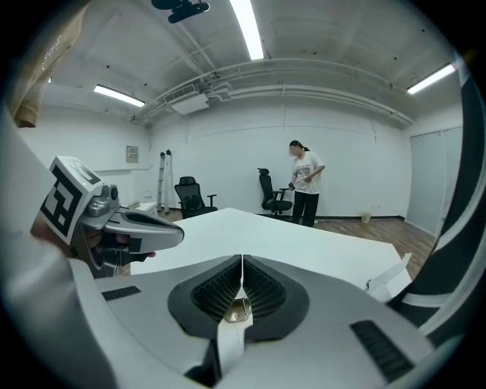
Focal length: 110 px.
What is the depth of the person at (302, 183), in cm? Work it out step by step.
Actual size ≈ 49.5 cm
Edges: (289, 183), (319, 183)
Size in the image = 319 − 289 = 30 px
Distance from the camera = focal length × actual size / size in the image = 110 × 49.5 / 30 = 181.5 cm
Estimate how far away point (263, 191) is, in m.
2.263
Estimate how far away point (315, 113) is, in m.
2.033
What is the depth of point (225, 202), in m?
2.803
